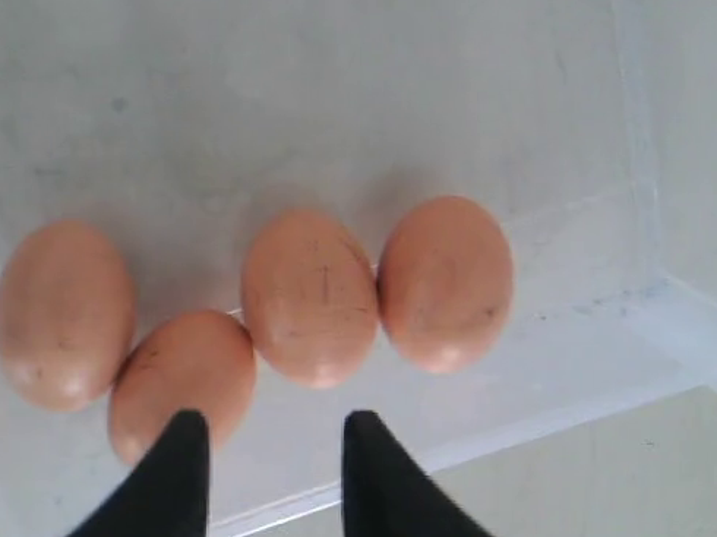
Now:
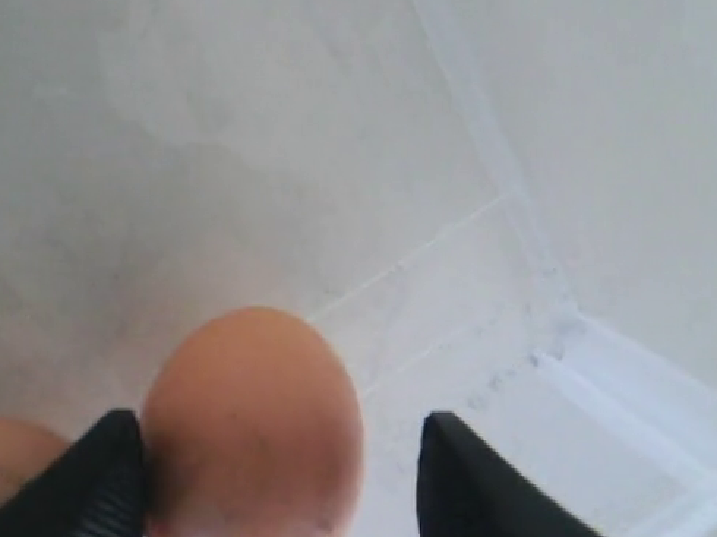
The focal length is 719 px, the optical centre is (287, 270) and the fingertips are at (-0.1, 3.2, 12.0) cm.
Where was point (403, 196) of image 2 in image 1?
[570, 166]
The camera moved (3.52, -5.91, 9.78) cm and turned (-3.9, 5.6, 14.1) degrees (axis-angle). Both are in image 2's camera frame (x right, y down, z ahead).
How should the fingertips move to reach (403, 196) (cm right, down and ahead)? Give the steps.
In image 1: (570, 166)
Lens distortion: small
Corrected for the turn = (570, 166) rotated by (3.9, -5.6, -14.1) degrees = (457, 63)
Parallax in y = 63 - 196 = -133 px
Pixels from centre = 63 - 270 = -207 px
Depth = (focal length · move down - pixels from centre · move ahead) / parallax = (719 · (-5.91) - (-207) · 9.78) / (-133) = (-4249.29 - (-2024.46)) / (-133) = -2224.83 / (-133) = 16.7 cm
Right of the camera = (x - centre x) · depth / focal length = (403 - 287) · 16.7 / 719 = 2.7 cm
Down from the camera = (y - centre y) · depth / focal length = (196 - 270) · 16.7 / 719 = -1.7 cm
Offset = (right, down, depth) - fingertips = (2.7, -1.7, 16.7) - (-0.1, 3.2, 12.0) = (2.8, -4.9, 4.7) cm
Would the fingertips close on that exact spot? no
